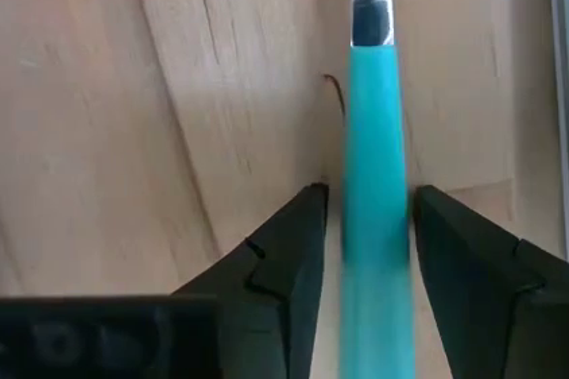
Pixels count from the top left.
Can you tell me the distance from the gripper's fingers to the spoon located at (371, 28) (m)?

0.04 m.

